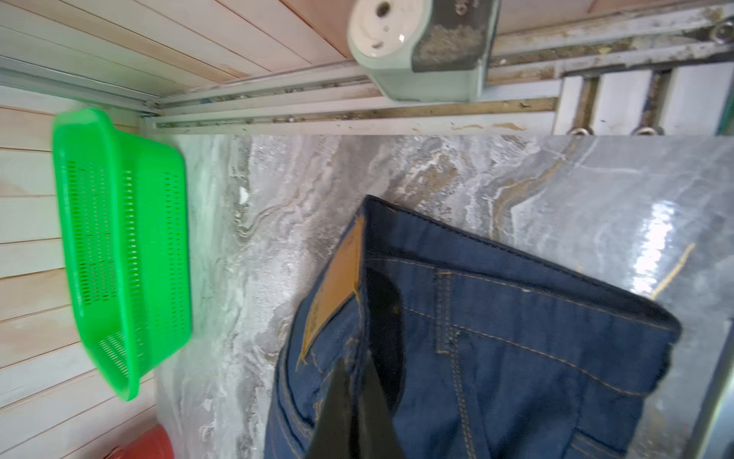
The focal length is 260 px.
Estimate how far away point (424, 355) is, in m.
0.201
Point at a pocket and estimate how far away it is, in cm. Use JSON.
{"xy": [585, 443], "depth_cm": 15.2}
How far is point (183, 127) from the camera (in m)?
0.413
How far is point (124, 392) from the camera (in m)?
0.363
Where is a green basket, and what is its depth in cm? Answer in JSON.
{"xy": [120, 174], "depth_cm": 29.4}
